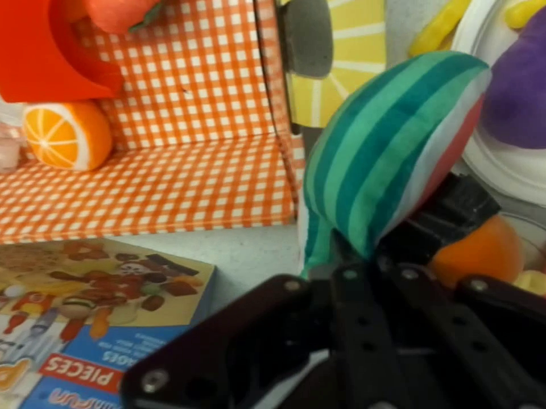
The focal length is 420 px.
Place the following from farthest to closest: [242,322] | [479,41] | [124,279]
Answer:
1. [124,279]
2. [479,41]
3. [242,322]

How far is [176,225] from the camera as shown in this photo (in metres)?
0.225

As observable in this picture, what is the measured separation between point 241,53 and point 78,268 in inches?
7.83

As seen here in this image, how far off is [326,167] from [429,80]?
0.045 metres

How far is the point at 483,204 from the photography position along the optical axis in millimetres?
156

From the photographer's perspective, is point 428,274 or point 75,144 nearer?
point 428,274

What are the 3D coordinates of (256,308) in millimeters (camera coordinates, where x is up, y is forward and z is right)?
(-27, 109, -4)

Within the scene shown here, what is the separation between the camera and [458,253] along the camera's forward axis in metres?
0.153

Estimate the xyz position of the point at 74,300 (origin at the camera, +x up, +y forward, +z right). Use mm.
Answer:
(-66, 286, -136)

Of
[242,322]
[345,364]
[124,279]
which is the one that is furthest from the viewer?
[124,279]

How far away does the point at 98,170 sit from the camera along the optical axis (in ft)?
0.959

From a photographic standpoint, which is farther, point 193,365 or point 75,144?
point 75,144

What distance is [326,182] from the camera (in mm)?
149

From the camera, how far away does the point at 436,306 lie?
0.104m

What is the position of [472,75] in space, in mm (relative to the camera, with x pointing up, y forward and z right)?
(45, 144, 69)

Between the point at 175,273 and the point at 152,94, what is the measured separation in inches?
5.47

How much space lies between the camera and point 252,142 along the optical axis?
285 mm

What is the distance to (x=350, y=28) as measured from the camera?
158 mm

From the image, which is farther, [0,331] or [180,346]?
[0,331]

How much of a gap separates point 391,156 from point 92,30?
0.235 metres

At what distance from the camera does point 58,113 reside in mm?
268

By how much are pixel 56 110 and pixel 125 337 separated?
0.152 meters

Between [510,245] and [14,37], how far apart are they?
0.272m
